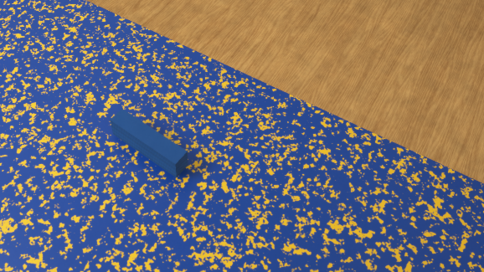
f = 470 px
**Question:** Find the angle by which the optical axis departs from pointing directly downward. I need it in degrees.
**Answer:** 35

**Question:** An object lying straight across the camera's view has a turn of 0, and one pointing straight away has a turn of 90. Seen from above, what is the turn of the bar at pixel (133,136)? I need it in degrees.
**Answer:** 35

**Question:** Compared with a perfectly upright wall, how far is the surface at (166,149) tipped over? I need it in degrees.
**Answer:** 90

